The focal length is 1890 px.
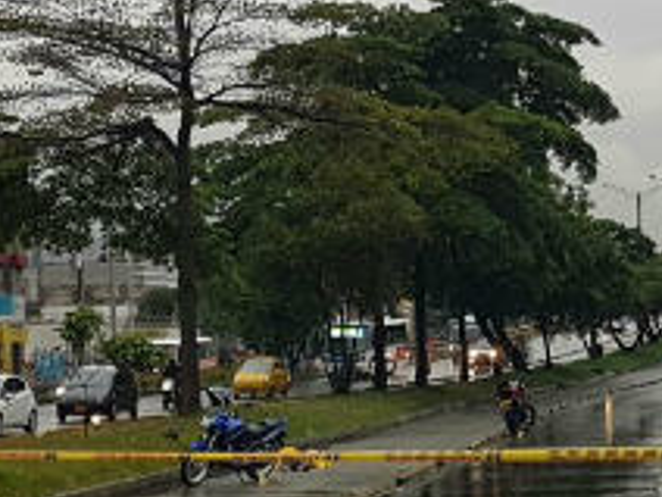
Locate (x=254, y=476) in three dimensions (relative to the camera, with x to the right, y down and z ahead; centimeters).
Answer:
(-99, 298, 2488)

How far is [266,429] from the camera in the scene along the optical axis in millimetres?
25326

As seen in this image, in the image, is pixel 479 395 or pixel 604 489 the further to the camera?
pixel 479 395

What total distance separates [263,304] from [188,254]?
98.4ft

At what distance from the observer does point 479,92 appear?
6112 cm

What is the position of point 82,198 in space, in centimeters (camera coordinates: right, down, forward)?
(-429, -86, 3356)

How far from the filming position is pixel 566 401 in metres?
54.9

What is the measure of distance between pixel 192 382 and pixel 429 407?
52.9 ft

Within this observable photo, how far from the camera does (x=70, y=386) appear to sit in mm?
48394

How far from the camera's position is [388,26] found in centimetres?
5598

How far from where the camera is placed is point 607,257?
6891 cm

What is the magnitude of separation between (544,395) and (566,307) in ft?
51.8

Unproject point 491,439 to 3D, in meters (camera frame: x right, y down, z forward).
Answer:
(2.91, 3.46, 34.16)

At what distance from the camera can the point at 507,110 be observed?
55576mm

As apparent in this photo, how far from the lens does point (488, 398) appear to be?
56.9 m

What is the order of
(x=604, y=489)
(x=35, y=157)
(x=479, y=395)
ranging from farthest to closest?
(x=479, y=395)
(x=35, y=157)
(x=604, y=489)

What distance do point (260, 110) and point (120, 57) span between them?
9.31 ft

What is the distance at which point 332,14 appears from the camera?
33791mm

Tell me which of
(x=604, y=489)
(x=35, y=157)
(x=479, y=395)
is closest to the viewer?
(x=604, y=489)

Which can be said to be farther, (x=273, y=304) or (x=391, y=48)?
(x=273, y=304)

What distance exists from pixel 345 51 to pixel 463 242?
2155 centimetres

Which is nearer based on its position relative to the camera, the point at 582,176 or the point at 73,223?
the point at 73,223

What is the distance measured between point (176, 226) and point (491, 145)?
629 centimetres
